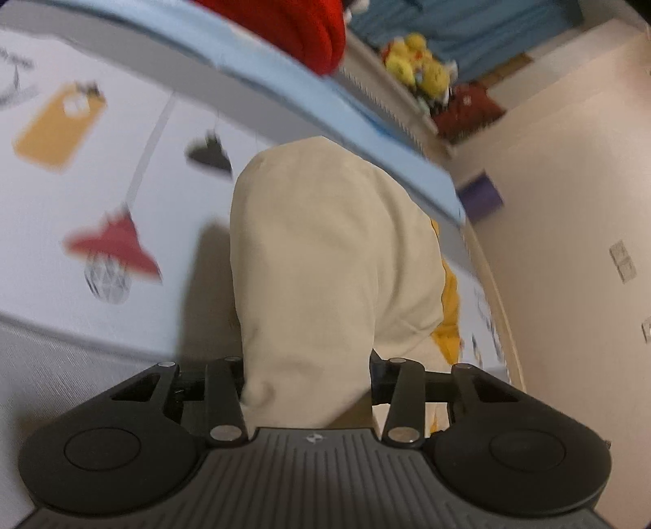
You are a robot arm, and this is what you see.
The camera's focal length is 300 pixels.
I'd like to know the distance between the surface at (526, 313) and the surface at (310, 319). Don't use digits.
one hundred forty centimetres
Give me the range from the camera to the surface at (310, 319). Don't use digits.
eleven centimetres
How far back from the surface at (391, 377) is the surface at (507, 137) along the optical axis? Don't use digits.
one hundred sixteen centimetres
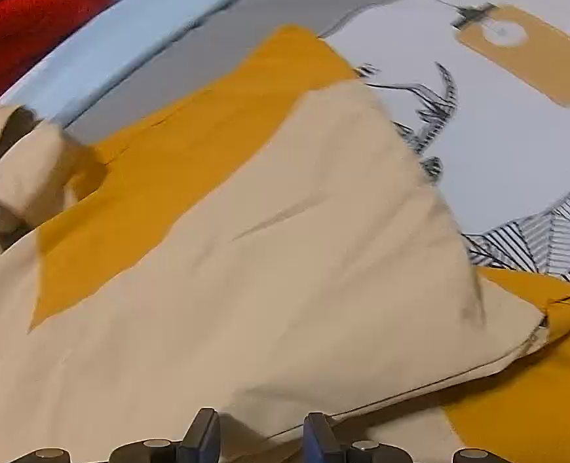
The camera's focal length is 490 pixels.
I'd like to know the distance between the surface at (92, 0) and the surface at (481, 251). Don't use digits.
fifty-eight centimetres
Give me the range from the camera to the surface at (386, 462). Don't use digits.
nine centimetres
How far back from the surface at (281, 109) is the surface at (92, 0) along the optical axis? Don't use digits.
twenty-seven centimetres
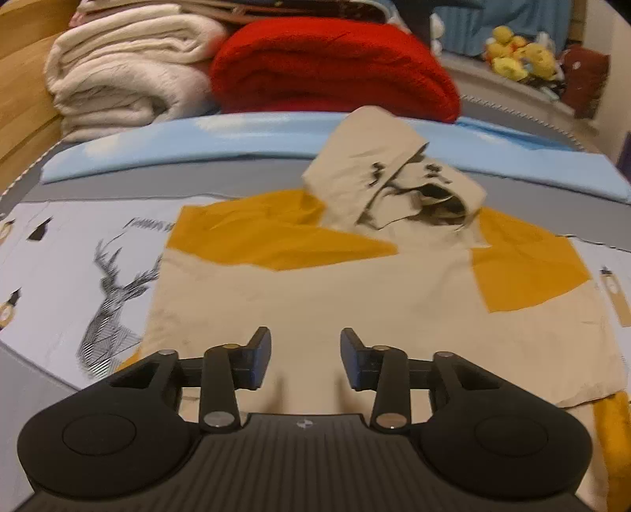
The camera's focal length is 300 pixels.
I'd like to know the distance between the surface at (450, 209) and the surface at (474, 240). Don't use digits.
five centimetres
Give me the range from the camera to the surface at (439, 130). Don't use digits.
fifty-four centimetres
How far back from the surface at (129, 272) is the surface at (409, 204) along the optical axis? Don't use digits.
six centimetres
